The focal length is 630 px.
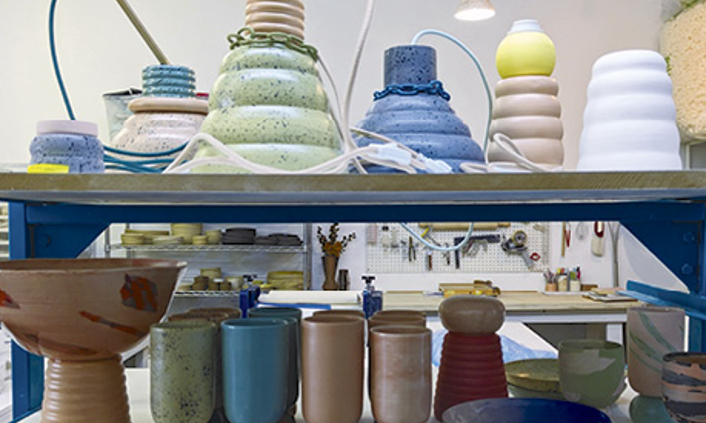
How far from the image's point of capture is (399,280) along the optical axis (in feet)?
13.9

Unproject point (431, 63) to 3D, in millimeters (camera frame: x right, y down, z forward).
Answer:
(119, -224, 954)

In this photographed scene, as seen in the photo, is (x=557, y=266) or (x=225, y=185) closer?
(x=225, y=185)

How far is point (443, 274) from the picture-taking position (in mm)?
4223

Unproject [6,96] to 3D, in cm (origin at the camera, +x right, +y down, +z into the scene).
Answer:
(-237, -79, 440)

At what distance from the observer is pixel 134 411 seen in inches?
37.7

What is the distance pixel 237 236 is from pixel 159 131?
2.89 meters

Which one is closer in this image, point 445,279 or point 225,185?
point 225,185

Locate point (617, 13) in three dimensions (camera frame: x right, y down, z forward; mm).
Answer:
(1847, -1384, 4349)

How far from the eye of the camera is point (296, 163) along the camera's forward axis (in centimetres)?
80

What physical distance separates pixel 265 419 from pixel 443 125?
0.46 meters

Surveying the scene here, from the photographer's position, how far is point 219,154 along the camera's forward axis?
79cm

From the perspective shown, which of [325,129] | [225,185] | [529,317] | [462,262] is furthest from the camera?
[462,262]

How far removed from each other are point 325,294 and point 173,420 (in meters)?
1.84

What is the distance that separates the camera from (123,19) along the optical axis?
437 centimetres

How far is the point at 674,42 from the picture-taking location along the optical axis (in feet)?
13.3

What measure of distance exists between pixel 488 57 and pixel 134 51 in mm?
2444

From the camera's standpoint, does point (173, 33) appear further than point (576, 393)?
Yes

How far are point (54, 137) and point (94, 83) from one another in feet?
12.9

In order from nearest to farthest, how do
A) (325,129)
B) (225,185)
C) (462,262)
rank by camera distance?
(225,185)
(325,129)
(462,262)

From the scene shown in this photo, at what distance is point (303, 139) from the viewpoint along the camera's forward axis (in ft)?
2.67

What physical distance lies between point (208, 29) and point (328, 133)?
3866 mm

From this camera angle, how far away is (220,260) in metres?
4.29
